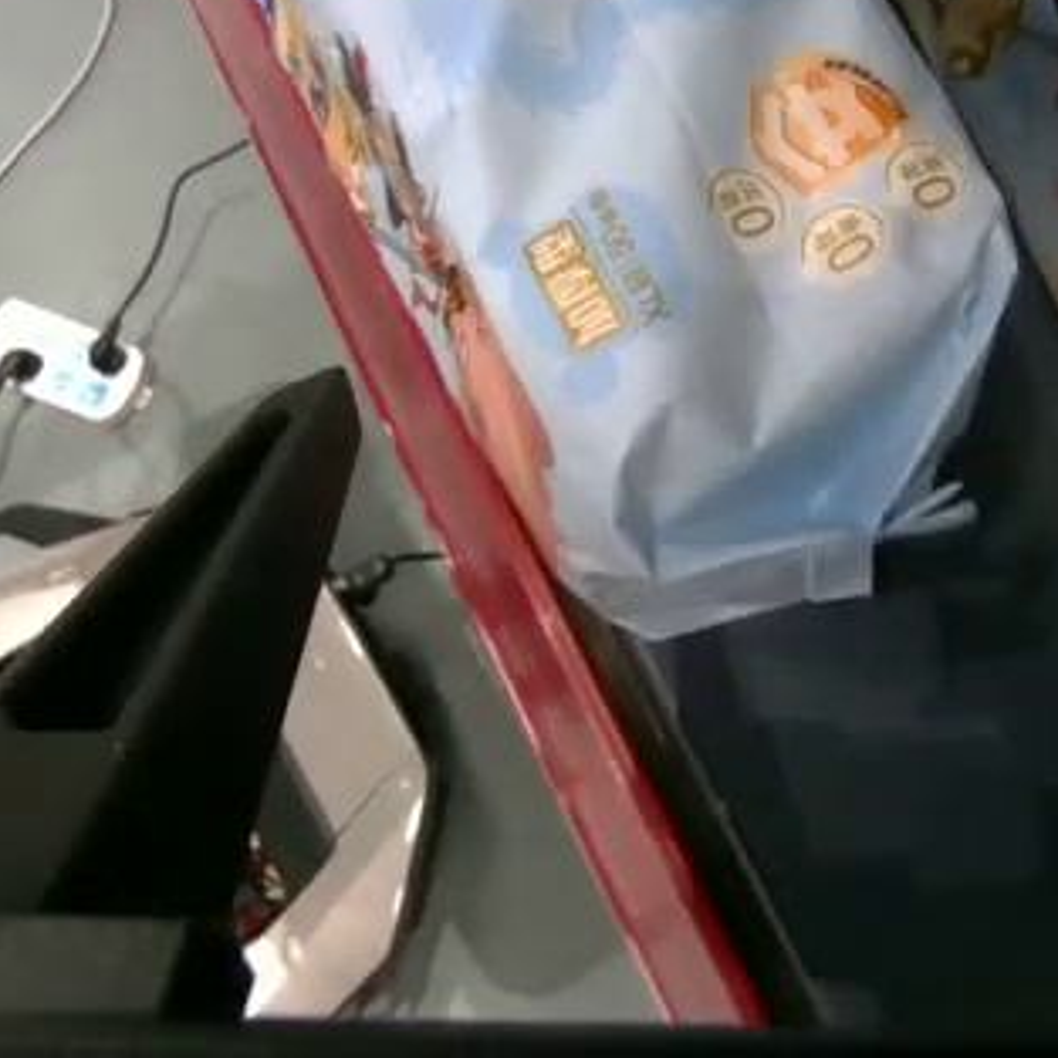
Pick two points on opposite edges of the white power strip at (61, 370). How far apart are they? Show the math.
True size: about 9.0 cm
Edges: (48, 405), (79, 327)
Size in the image = sqrt((79 - 48)^2 + (405 - 327)^2) = 84 px
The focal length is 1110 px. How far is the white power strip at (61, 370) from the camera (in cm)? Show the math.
Distance from the camera = focal length * true size / size in the image = 1110 * 9.0 / 84 = 118.9 cm
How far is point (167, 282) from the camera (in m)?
1.203
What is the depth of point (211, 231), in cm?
121.7
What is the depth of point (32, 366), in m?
1.176
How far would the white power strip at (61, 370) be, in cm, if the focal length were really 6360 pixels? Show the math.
Distance from the camera = focal length * true size / size in the image = 6360 * 9.0 / 84 = 681.4 cm
